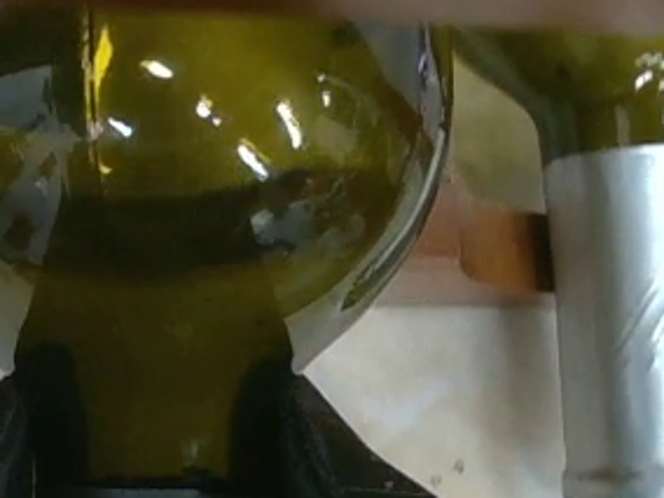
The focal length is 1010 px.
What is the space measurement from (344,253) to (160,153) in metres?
0.025

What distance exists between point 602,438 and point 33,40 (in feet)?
0.376

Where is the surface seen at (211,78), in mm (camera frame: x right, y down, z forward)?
(-12, -17, 100)

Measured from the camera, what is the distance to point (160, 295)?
0.104 m

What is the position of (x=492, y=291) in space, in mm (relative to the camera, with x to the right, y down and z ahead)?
(28, 8, 190)

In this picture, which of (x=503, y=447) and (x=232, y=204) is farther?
(x=503, y=447)

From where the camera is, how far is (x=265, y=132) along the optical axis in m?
0.103

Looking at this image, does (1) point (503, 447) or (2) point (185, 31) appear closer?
(2) point (185, 31)

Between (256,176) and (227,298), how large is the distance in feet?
0.045

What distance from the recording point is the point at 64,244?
100mm

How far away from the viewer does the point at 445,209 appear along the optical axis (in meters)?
0.180

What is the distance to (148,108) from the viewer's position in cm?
9.8

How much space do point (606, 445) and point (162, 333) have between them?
3.57 inches

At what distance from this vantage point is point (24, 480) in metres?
0.104

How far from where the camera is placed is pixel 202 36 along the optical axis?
99 millimetres

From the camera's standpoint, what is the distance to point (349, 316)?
0.125m

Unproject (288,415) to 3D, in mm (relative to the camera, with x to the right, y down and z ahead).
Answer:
(-6, 20, 125)

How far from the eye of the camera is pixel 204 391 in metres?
0.111

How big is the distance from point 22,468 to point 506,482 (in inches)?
4.71

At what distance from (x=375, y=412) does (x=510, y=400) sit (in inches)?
1.09
